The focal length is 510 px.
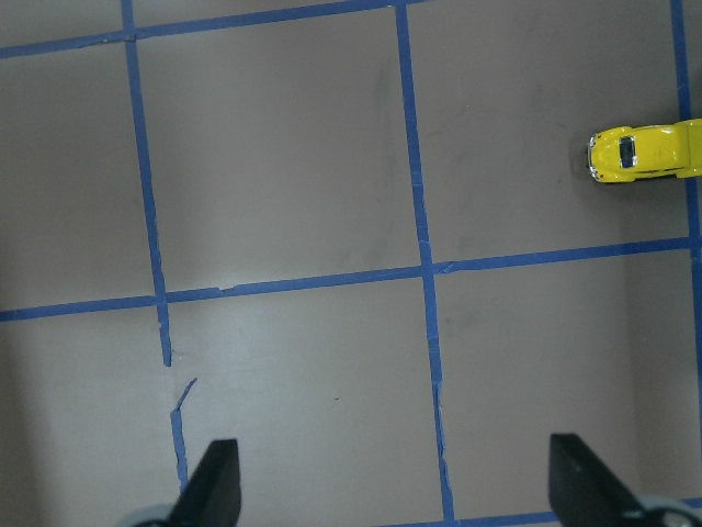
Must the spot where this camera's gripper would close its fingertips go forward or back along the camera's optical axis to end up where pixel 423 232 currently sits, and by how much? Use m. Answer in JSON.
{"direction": "forward", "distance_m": 0.300}

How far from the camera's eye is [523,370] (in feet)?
1.524

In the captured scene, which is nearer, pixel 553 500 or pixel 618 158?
pixel 553 500

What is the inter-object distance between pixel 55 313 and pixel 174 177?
0.173m

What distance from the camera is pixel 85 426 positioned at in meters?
0.486

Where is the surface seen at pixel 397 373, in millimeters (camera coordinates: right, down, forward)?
(41, 101, 470)

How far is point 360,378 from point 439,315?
0.093 metres

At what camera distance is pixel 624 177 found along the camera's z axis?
1.398ft

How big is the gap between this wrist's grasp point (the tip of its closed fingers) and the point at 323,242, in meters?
0.316

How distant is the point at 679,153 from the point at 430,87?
20.9cm

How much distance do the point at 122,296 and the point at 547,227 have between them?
15.54 inches

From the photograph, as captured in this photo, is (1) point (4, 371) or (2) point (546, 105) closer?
(2) point (546, 105)

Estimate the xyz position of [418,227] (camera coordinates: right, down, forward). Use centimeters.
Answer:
(5.9, -3.2, 46.0)

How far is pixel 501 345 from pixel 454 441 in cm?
10.0

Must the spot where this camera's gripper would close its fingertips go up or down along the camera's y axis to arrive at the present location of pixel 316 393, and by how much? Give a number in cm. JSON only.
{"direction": "down", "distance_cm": 6.3}

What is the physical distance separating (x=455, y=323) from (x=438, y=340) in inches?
0.89

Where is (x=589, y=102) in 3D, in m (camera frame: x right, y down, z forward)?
(0.207, -0.141, 0.447)

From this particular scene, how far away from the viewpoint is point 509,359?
0.464 m

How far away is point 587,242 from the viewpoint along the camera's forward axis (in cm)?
45.5

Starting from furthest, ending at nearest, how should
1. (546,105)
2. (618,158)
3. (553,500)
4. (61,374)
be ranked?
(61,374) > (546,105) > (618,158) > (553,500)

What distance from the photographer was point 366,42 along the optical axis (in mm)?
451

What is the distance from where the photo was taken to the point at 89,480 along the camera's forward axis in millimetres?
490

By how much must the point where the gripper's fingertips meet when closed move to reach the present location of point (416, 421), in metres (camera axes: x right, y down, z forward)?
(0.046, 0.088, 0.312)

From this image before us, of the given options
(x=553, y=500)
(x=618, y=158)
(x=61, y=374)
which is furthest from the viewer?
(x=61, y=374)

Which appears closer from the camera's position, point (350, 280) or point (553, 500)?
point (553, 500)

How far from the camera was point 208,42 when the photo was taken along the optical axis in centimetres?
45.6

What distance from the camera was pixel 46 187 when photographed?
47.2 cm
